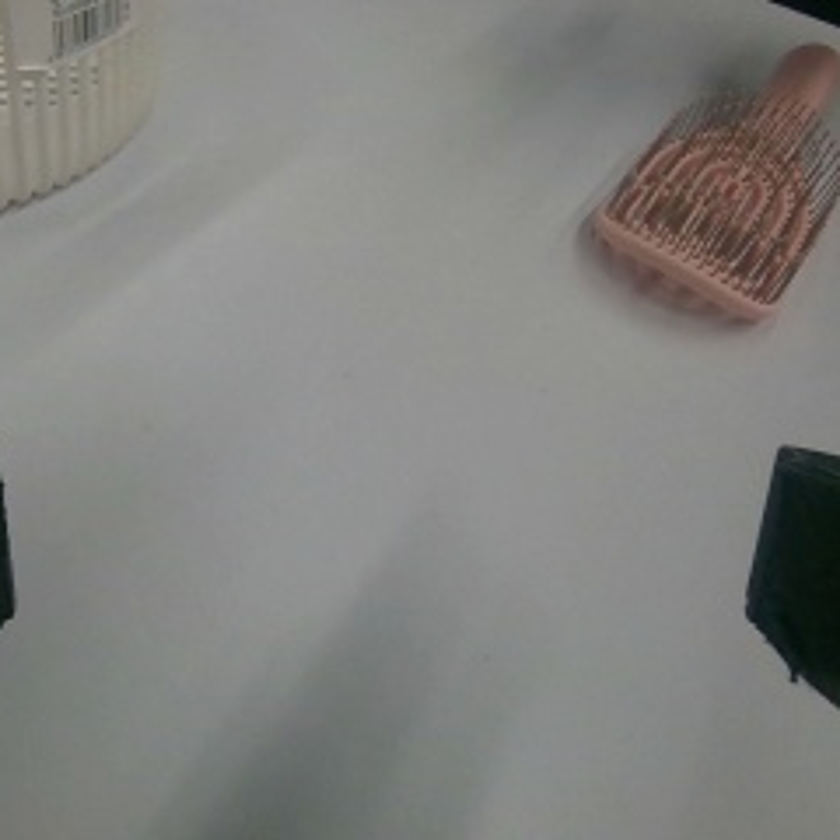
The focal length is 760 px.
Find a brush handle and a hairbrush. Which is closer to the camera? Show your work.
Brush handle: pixel (810, 71), depth ≈ 36.5 cm
Hairbrush: pixel (712, 218), depth ≈ 28.4 cm
Compare the depths: 28.4 < 36.5
Closer to the camera: hairbrush
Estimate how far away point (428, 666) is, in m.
0.169
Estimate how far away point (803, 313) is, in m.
0.278
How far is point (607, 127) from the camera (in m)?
0.342
